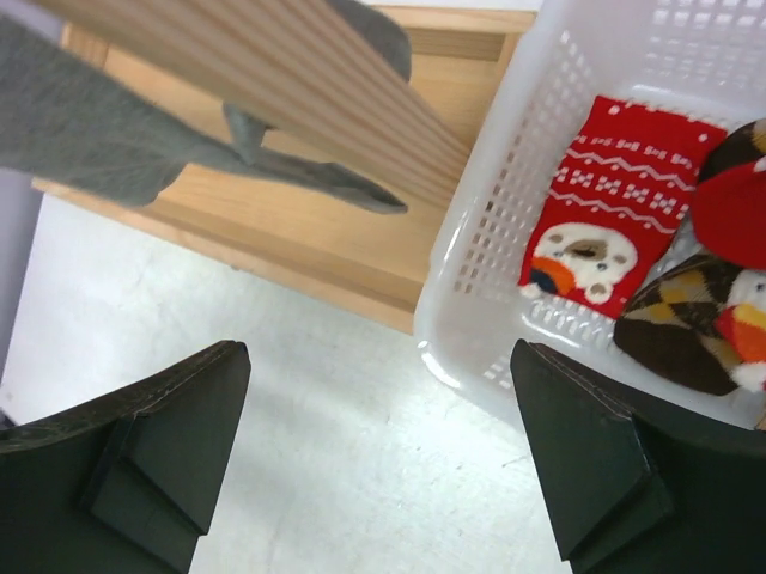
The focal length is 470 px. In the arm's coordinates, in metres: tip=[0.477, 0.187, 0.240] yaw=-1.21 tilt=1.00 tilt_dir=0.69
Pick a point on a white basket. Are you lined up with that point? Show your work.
White basket: pixel (687, 56)
Where the gripper would land, going straight down: (505, 327)
Gap right in the image: about 0.112 m
Gap up in the image: about 0.164 m
Image right, in the arm's axes = (cos(yaw), sin(yaw)) = (cos(-1.21), sin(-1.21)) = (0.353, -0.936)
Image up, in the arm's axes = (-sin(yaw), cos(yaw)) = (0.936, 0.353)
Move = gap right * image right + gap up * image up = 0.112 * (0.353, -0.936) + 0.164 * (0.936, 0.353) = (0.193, -0.047) m
Target = tip + move = (0.477, 0.187) + (0.193, -0.047) = (0.670, 0.140) m
Distance to move = sqrt(0.193^2 + (-0.047)^2) = 0.199 m
Lined up (within 0.02 m)? 0.199 >= 0.02, so no
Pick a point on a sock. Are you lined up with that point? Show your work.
Sock: pixel (624, 182)
Where the gripper would land, going straight down: (505, 327)
Gap right in the image: about 0.076 m
Gap up in the image: about 0.090 m
Image right, in the arm's axes = (cos(yaw), sin(yaw)) = (cos(-1.21), sin(-1.21)) = (0.353, -0.936)
Image up, in the arm's axes = (-sin(yaw), cos(yaw)) = (0.936, 0.353)
Move = gap right * image right + gap up * image up = 0.076 * (0.353, -0.936) + 0.090 * (0.936, 0.353) = (0.111, -0.039) m
Target = tip + move = (0.477, 0.187) + (0.111, -0.039) = (0.588, 0.148) m
Distance to move = sqrt(0.111^2 + (-0.039)^2) = 0.118 m
Lined up (within 0.02 m)? 0.118 >= 0.02, so no
